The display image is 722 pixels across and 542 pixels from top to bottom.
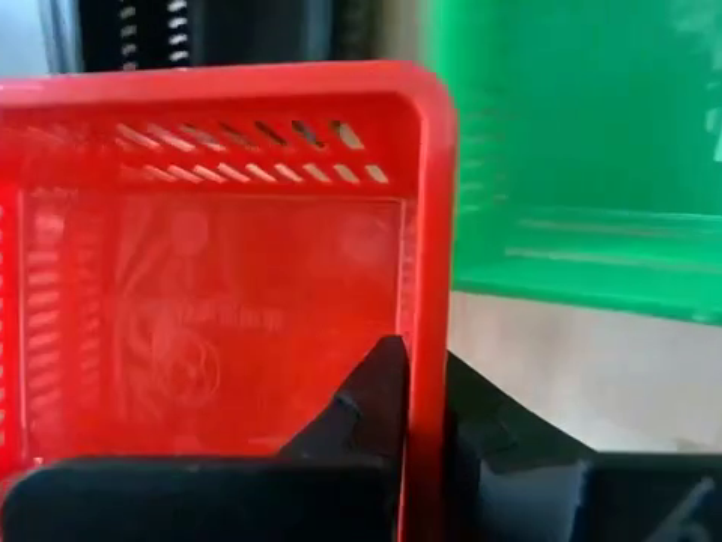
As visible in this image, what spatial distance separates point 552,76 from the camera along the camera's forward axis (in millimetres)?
185

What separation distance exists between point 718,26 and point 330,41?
145mm

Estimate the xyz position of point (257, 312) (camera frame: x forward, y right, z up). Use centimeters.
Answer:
(16.5, -3.5, -1.4)

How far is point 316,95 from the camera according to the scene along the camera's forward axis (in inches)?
3.08

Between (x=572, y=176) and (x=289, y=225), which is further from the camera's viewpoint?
(x=572, y=176)

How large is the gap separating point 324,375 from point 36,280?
113 mm

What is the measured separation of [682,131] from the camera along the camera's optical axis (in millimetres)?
168

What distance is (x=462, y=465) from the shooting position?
0.213 ft

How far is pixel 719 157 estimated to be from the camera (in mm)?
164

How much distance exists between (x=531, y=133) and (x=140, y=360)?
0.173m

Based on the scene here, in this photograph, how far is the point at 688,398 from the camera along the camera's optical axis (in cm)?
19.5

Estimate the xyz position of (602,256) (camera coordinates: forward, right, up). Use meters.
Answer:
(0.172, 0.086, 0.005)

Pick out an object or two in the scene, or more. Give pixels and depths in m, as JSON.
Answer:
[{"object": "green basket", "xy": [635, 151], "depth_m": 0.177}]

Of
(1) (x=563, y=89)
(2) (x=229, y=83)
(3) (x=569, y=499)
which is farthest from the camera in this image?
(1) (x=563, y=89)

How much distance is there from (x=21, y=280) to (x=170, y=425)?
0.076m

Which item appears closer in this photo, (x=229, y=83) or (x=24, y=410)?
(x=229, y=83)

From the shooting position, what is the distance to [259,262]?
0.538 feet

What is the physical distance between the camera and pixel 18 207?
0.577 feet
